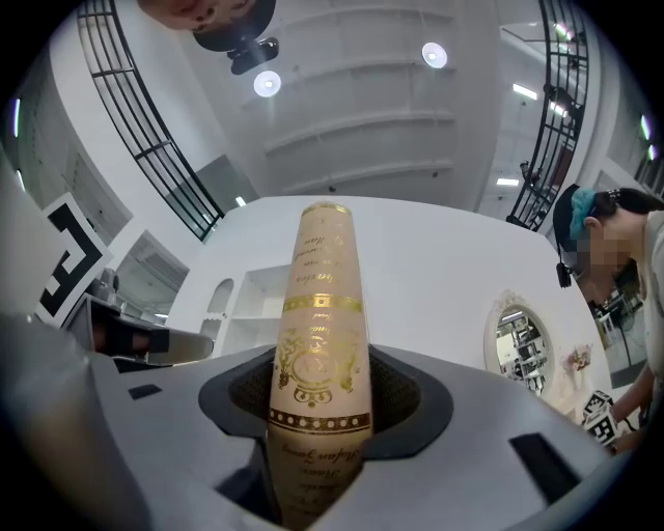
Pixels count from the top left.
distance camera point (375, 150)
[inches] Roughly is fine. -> 135 in
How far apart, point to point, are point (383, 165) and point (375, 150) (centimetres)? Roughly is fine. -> 47 cm
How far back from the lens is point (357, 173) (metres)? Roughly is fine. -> 3.80 m
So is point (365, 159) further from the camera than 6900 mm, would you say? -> no
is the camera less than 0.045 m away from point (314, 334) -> no
